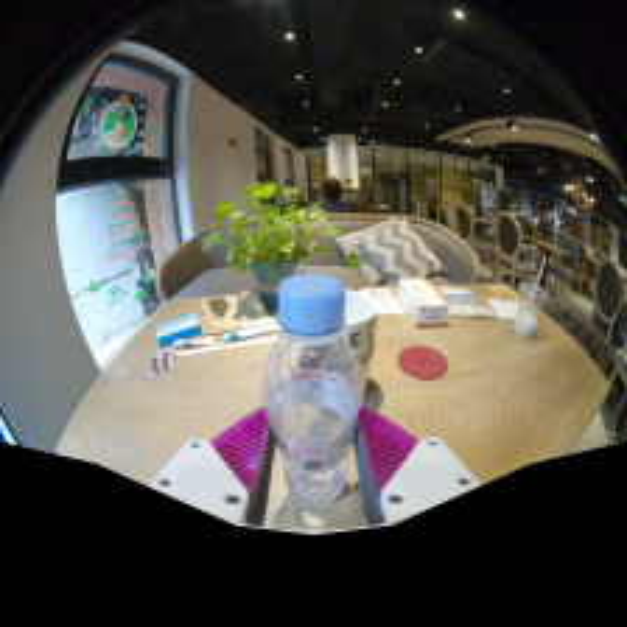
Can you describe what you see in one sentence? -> My gripper is at a clear plastic bottle with a blue cap on a wooden table in a café-like room, with a potted plant, a mug, a red coaster and small boxes nearby.
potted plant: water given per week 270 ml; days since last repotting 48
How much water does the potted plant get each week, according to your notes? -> 270 ml
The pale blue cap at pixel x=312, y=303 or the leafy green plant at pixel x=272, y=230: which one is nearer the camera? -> the pale blue cap
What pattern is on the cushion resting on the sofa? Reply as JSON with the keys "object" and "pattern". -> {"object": "cushion", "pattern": "zigzag"}
